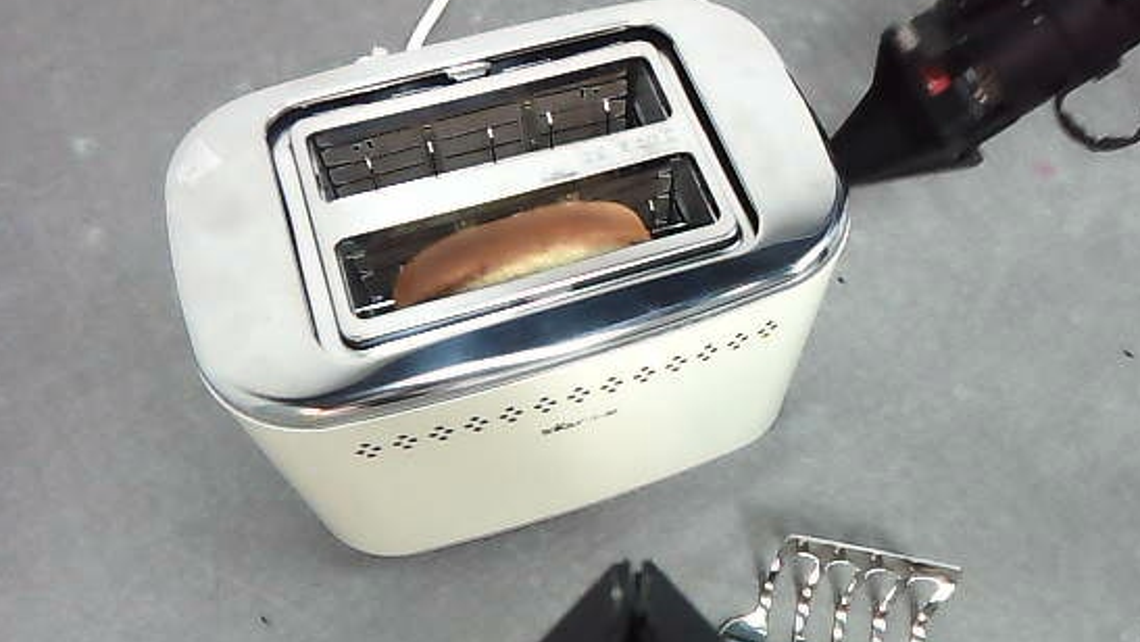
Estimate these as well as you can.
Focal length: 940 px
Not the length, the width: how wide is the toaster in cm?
24.0cm
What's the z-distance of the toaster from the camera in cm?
34.2cm
